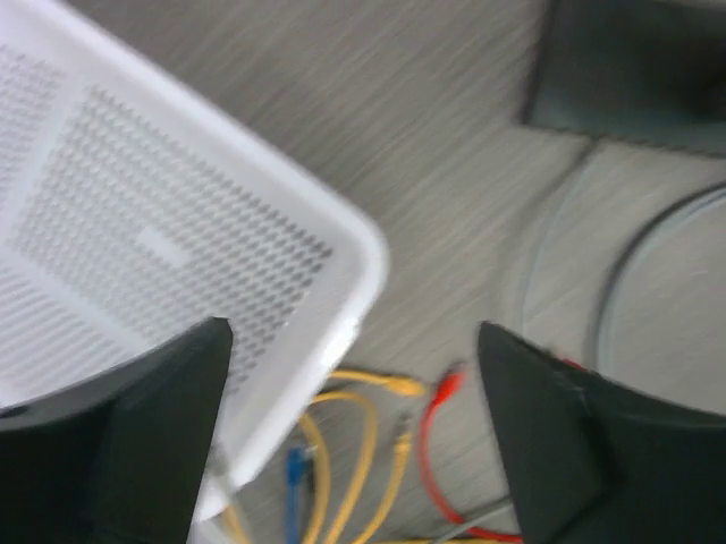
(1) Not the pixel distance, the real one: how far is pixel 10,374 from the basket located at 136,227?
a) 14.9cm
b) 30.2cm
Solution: a
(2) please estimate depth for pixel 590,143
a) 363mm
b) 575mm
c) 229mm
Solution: a
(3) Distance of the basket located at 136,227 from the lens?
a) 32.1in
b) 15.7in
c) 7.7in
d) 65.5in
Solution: b
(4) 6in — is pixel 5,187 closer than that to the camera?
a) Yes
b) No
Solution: b
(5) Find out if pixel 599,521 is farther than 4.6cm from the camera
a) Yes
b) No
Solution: a
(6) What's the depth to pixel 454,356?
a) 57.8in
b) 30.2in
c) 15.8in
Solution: c
